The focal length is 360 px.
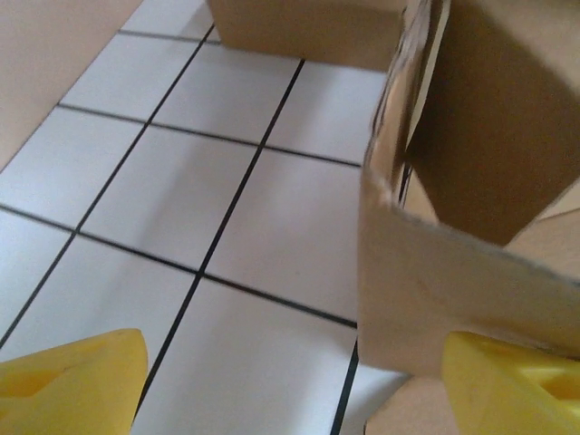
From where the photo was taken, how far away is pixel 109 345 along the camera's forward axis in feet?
0.27

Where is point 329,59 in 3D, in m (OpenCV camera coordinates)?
(0.032, -0.126, 0.282)

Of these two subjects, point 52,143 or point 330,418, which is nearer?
point 330,418

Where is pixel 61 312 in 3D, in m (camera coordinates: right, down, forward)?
(-0.139, 0.057, 0.218)

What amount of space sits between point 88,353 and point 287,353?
4.92 inches

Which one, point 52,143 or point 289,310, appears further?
point 52,143

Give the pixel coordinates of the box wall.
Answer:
[426, 281]

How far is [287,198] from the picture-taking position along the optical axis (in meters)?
0.23

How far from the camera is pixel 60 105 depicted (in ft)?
1.02

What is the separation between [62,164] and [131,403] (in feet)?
0.82

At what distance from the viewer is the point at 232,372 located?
0.19 meters

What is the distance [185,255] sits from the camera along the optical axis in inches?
8.82

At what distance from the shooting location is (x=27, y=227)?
0.25 metres

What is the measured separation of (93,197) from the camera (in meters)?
0.26

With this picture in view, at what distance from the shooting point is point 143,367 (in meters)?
0.09

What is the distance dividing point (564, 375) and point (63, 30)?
15.31 inches

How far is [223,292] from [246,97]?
0.512 ft

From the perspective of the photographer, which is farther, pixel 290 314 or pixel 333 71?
pixel 333 71
